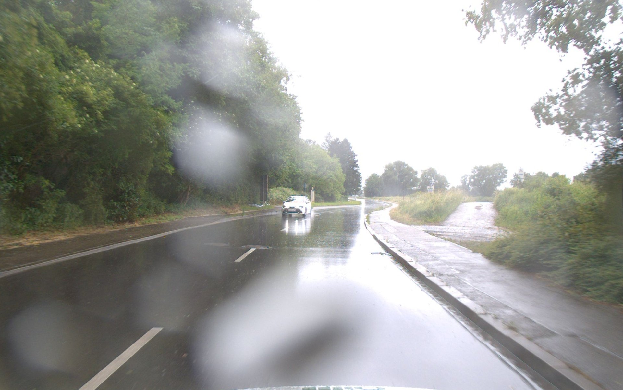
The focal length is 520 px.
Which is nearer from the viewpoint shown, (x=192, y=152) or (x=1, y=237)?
(x=1, y=237)

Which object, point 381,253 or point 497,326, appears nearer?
point 497,326

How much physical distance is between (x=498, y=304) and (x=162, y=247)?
27.7 m

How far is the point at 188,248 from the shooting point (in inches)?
1175

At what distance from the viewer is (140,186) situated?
2261 centimetres

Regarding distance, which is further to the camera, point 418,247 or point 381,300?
point 418,247

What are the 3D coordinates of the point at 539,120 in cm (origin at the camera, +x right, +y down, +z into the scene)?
(519, -158, 1220)

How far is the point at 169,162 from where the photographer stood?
84.1ft

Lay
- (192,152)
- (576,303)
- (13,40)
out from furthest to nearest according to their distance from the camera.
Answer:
(192,152), (13,40), (576,303)

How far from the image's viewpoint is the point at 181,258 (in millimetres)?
29078

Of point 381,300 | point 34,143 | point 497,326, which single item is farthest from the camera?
point 34,143

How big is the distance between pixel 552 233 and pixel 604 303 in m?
3.21

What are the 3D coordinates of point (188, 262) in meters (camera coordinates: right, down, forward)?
(-7.13, 3.76, 29.19)

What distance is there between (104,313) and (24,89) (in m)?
10.7

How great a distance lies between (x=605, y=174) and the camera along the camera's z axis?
949 centimetres

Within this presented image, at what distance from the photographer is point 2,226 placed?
14748 millimetres

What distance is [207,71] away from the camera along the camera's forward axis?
1060 inches

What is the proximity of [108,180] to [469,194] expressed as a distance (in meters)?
29.4

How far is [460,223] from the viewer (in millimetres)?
25186

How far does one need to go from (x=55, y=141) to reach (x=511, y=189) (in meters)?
24.2

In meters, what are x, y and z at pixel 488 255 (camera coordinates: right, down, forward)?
(3.90, 1.38, 11.86)

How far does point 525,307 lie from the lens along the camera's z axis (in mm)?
6663

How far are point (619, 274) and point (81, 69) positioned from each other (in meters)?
20.0
